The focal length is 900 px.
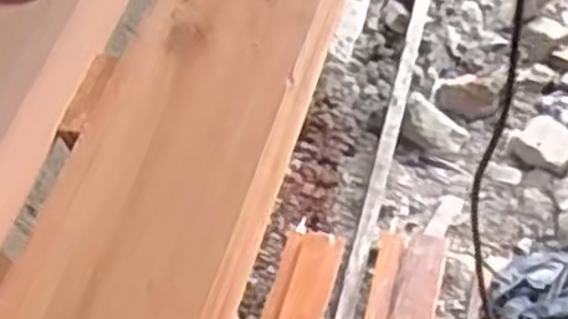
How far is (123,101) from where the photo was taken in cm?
52.2

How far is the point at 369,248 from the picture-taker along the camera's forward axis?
4.602 feet

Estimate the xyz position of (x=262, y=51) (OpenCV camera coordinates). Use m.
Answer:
(-0.012, -0.063, 0.529)

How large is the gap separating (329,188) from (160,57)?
0.979 meters

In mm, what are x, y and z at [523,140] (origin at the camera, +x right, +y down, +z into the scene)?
(410, -32, 1532)

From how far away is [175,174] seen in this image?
486mm

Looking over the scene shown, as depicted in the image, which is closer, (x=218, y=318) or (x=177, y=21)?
(x=218, y=318)

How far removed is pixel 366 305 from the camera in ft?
4.489

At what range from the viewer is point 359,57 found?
65.52 inches

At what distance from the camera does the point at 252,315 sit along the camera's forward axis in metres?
1.377

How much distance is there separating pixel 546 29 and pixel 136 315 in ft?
4.702

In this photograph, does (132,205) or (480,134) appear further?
(480,134)

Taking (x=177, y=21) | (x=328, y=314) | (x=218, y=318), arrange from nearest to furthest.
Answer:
(x=218, y=318), (x=177, y=21), (x=328, y=314)

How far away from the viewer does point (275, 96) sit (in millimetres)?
506

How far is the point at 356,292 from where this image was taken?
1.379 meters

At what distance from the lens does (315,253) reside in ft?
4.273

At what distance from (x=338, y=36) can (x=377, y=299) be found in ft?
1.803

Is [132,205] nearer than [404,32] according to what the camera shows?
Yes

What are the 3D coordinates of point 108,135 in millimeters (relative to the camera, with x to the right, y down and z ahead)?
(-98, -13, 508)

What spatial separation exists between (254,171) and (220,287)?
67mm

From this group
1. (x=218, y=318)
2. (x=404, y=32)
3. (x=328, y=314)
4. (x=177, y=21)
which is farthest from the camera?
(x=404, y=32)

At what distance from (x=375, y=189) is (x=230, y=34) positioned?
948 millimetres

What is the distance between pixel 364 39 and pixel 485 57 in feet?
0.743
